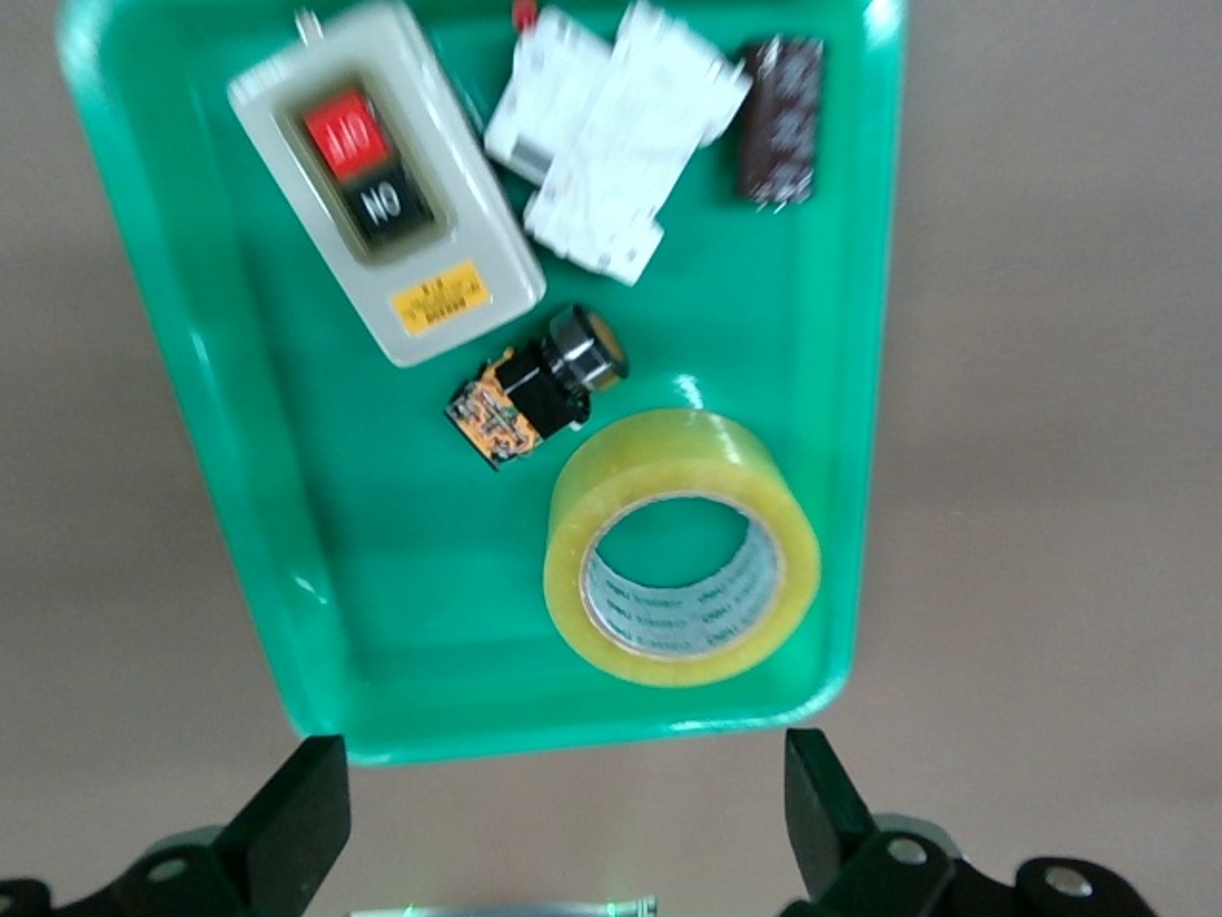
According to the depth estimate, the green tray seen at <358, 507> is 32.7 cm from the camera.
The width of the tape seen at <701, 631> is 10.6 cm.
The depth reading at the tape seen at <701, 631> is 32.8 cm.
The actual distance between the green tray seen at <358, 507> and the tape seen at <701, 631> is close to 16.2 cm.
